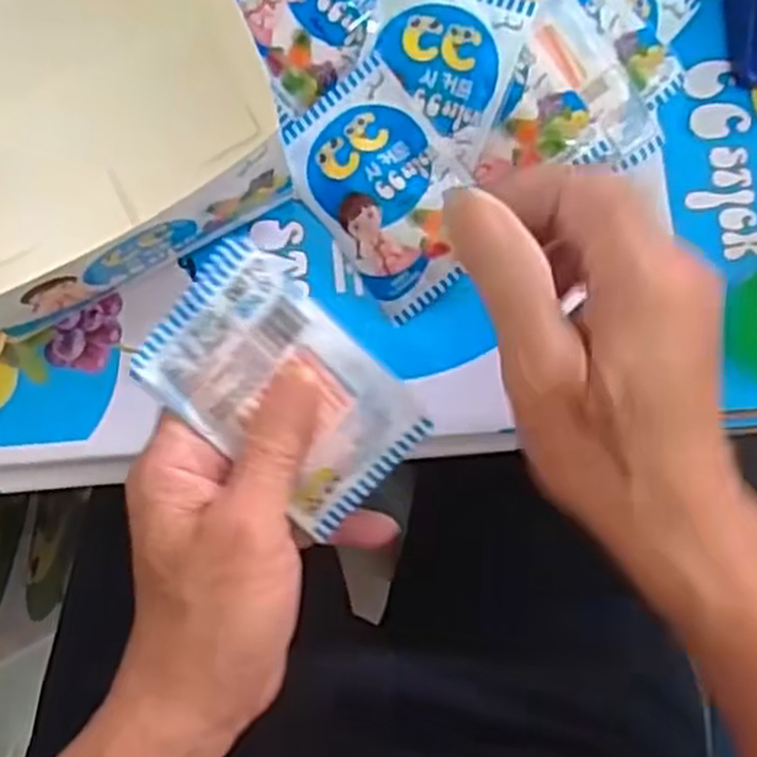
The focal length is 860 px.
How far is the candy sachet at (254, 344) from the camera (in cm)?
32.5
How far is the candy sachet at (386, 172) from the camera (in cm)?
38.3
